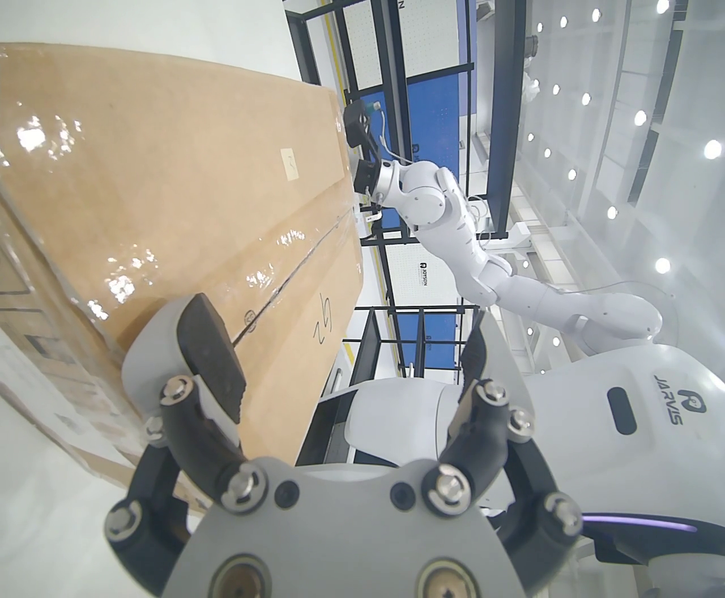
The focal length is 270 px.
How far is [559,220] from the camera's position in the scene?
4.373m

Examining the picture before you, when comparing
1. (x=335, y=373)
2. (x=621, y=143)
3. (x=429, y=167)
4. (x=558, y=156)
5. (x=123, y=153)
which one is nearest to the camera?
(x=123, y=153)

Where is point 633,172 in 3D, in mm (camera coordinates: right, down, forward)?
(3730, -1707, 3210)

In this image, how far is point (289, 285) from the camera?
0.189 metres

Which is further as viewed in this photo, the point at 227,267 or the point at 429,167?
the point at 429,167

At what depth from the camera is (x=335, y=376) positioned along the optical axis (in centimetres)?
222.4

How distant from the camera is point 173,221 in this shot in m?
0.104

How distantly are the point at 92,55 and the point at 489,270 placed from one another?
669 mm

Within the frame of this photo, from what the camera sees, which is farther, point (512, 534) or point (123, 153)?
point (123, 153)

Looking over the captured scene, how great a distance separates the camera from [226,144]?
0.129m

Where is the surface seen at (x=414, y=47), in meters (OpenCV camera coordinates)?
(0.576, -2.179, 2.183)

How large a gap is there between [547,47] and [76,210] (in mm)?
6445

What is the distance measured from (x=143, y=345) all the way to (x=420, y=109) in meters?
3.116

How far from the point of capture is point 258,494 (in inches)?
2.16

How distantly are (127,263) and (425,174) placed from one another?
49.2cm

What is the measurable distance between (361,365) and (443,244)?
1.202m

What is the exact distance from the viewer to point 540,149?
15.417ft

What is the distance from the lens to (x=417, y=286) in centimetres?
372.6

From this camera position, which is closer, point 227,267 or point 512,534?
point 512,534

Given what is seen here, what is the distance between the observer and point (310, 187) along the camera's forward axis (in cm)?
21.7

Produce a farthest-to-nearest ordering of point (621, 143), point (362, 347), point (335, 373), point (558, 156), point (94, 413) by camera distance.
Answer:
point (558, 156)
point (621, 143)
point (335, 373)
point (362, 347)
point (94, 413)

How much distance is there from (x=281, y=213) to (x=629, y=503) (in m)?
0.502

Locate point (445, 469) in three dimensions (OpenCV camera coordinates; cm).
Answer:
(2.1, 3.6, 5.8)
